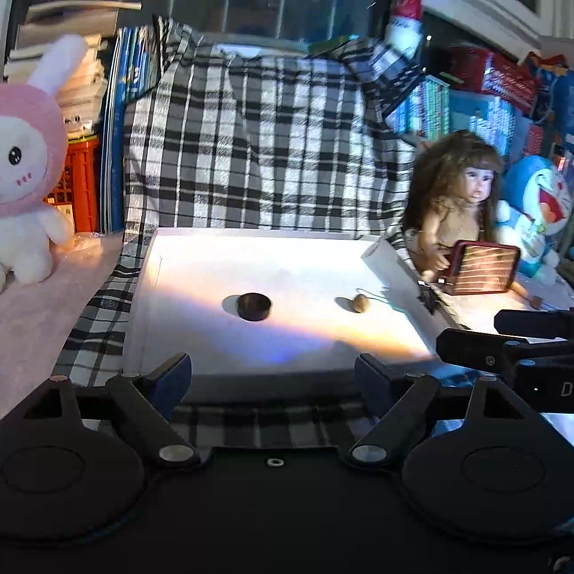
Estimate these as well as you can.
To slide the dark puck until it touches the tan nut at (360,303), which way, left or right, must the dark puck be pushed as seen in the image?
Right.

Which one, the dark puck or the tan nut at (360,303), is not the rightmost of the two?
The dark puck.

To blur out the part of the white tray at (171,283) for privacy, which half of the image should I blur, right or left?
Left.

